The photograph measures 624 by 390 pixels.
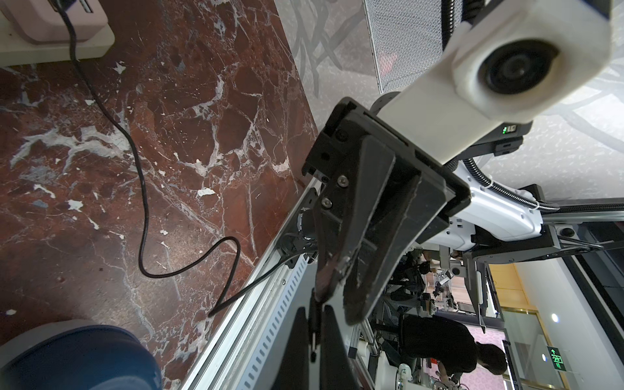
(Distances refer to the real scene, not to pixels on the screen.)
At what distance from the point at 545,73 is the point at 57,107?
1.082 feet

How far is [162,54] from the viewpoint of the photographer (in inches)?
10.92

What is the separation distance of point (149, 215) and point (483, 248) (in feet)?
1.648

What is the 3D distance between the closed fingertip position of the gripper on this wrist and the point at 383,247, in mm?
44

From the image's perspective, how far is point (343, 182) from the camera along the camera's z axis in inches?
5.51

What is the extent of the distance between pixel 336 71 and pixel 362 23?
117 mm

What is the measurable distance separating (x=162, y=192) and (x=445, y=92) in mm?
295

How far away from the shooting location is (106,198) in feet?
0.718

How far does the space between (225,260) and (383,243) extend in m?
0.293

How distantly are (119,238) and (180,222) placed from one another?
63mm

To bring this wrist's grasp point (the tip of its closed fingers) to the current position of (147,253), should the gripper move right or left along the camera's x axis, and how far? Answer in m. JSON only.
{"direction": "left", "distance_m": 0.183}

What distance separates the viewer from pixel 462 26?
9.9 centimetres

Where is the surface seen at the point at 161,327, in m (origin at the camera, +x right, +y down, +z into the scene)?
(-0.172, 0.144, 0.252)

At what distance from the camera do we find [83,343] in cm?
14.2

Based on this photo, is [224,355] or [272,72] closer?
[224,355]

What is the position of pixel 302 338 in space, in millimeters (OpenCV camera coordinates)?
(-2, 45, 73)

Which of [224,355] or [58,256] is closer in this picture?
[58,256]

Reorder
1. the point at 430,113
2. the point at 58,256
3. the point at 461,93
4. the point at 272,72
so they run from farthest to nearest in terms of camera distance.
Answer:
the point at 272,72
the point at 58,256
the point at 430,113
the point at 461,93

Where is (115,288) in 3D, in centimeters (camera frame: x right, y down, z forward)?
(-19.6, 8.9, 21.9)

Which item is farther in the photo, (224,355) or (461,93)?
(224,355)

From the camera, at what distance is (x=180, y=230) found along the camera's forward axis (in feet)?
0.917

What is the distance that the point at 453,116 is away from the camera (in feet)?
0.369

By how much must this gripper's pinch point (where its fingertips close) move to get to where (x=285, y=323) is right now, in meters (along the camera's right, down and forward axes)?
(-0.050, 0.194, 0.346)

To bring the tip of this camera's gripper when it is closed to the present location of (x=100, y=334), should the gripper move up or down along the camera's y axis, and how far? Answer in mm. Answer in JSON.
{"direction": "down", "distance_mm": 41}

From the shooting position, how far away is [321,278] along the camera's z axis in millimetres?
100

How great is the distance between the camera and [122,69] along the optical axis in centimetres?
24.0

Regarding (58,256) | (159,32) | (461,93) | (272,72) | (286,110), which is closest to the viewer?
(461,93)
